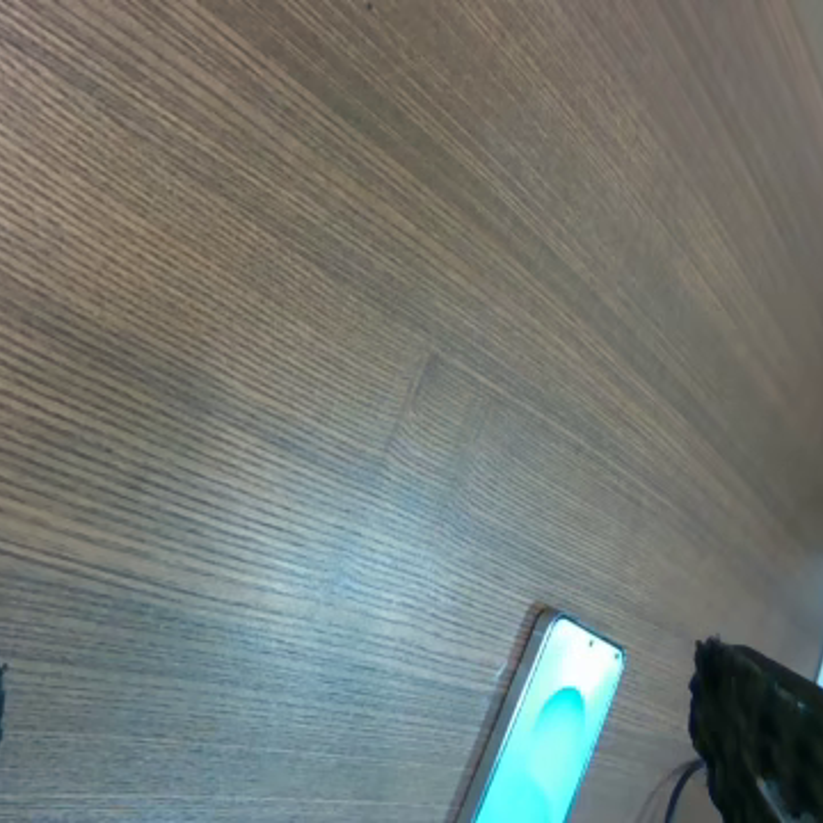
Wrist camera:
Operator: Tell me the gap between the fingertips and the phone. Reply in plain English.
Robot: I'd put it at 24.8 cm.
